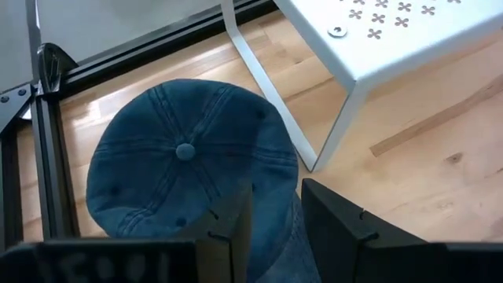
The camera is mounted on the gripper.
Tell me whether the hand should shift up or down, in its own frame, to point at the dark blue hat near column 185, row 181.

The gripper should go down.

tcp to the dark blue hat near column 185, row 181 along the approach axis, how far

About 11.1 cm.

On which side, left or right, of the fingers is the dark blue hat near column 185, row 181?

Hmm, left.

